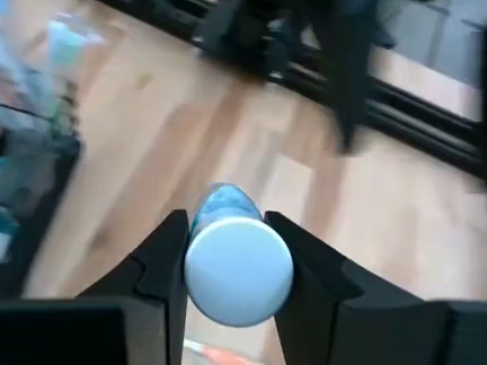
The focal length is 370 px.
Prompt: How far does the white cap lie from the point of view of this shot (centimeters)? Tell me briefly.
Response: That's 7.6 centimetres.

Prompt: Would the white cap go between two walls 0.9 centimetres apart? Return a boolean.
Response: False

